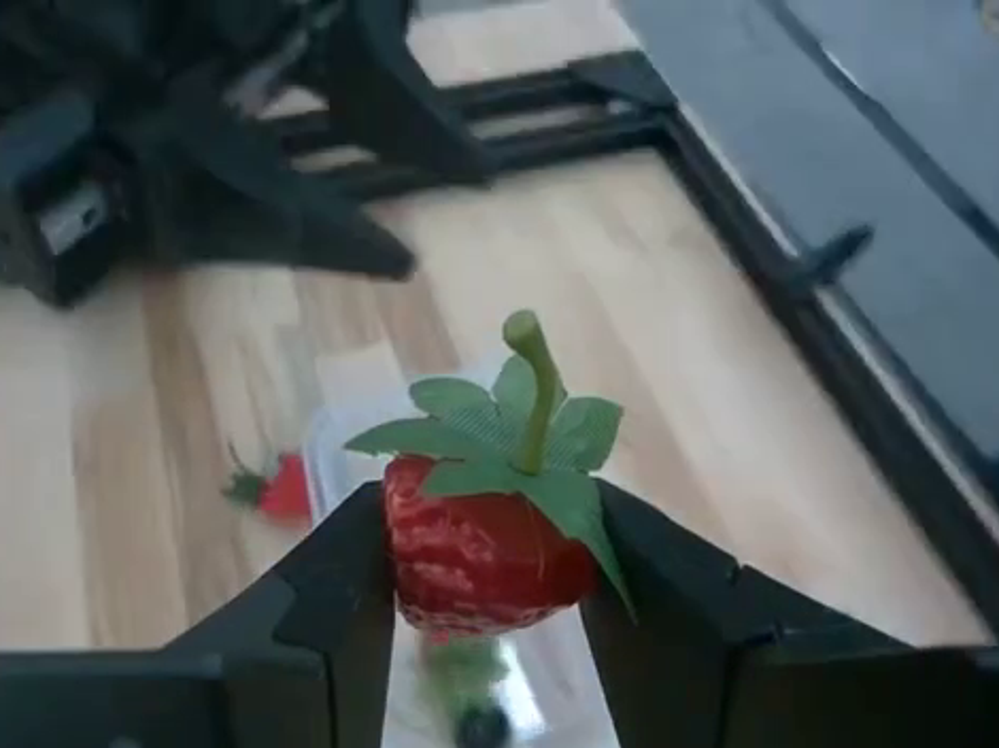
Q1. Straight-line distance, gripper fingertips to the strawberry at (483, 540)?
A1. About 2.2 cm.

